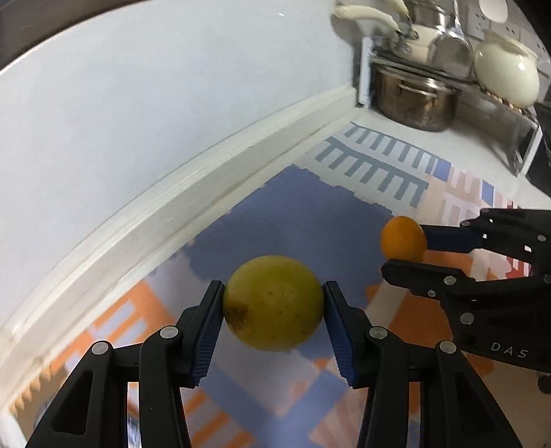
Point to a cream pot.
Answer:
(508, 71)

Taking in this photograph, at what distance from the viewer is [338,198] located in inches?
11.31

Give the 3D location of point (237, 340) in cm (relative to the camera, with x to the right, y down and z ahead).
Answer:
(-3.1, 9.6, 18.4)

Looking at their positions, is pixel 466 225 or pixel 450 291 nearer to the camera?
pixel 450 291

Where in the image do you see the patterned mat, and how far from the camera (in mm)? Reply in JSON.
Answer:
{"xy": [315, 208], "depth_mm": 278}

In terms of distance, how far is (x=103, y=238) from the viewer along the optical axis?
0.676 feet

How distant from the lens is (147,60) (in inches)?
6.33

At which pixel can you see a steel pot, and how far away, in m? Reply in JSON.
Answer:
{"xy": [415, 101], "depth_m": 0.370}

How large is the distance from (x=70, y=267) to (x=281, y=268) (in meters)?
0.227

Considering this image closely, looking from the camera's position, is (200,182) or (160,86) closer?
(160,86)

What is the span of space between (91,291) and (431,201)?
0.419m

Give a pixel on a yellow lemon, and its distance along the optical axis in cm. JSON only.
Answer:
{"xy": [276, 296], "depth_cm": 9.9}

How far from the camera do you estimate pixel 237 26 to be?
20.6 centimetres

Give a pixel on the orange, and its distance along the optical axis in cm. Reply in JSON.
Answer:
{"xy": [402, 237], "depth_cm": 14.4}

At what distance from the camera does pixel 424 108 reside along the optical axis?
37.1 centimetres

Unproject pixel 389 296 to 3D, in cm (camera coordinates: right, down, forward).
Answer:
(10.4, 6.5, 19.8)

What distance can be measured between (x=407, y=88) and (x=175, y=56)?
377 mm

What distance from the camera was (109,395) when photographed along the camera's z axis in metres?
0.046

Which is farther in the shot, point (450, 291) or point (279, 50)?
point (279, 50)

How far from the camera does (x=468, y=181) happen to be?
29.1cm

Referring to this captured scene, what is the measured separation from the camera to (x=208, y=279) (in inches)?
8.81

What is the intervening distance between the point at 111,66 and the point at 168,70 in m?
0.059
